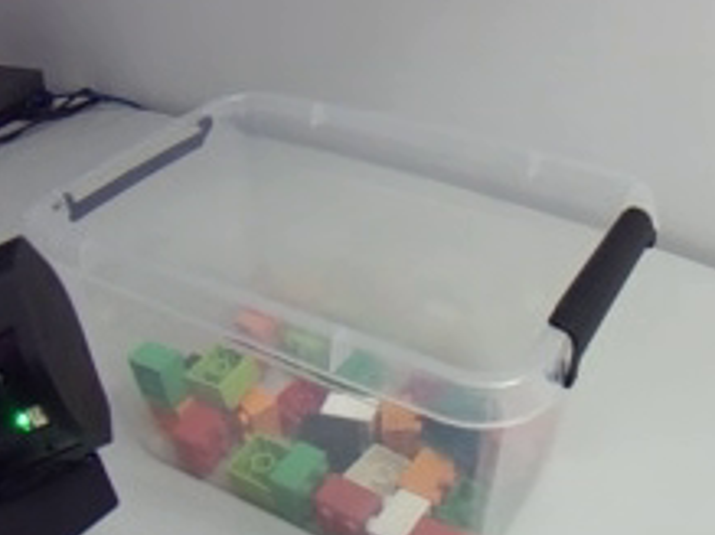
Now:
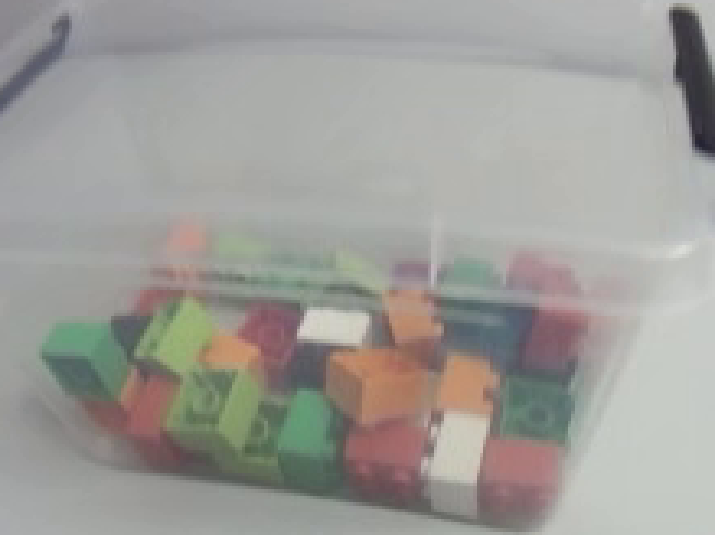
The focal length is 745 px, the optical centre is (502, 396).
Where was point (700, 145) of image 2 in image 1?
[553, 319]
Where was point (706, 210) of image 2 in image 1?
[548, 365]
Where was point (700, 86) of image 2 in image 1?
[601, 275]
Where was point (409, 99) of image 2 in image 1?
[449, 243]
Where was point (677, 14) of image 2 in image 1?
[630, 213]
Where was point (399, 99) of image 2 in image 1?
[441, 242]
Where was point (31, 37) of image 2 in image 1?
[180, 127]
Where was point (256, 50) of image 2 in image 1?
[344, 179]
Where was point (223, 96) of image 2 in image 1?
[316, 207]
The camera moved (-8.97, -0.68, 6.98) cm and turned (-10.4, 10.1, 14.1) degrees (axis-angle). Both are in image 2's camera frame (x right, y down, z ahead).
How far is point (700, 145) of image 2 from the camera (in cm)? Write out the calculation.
Same point in image 1: (553, 319)
Lens distortion: too large to triangulate
Depth by eye ≈ 18.6 cm
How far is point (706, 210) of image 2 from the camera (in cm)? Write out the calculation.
Same point in image 1: (548, 365)
Lens distortion: too large to triangulate
Depth by eye ≈ 17.8 cm
